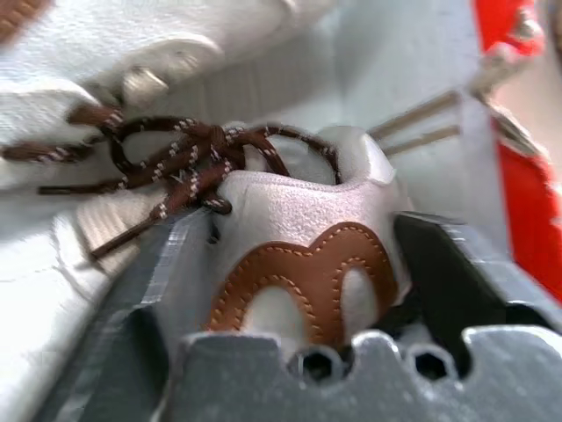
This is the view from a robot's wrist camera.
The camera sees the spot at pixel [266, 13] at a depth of 10.2 cm.
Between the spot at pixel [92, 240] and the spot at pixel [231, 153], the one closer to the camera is the spot at pixel [92, 240].
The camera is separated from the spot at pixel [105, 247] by 8.8 cm.
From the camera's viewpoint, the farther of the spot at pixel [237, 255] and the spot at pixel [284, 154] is the spot at pixel [284, 154].
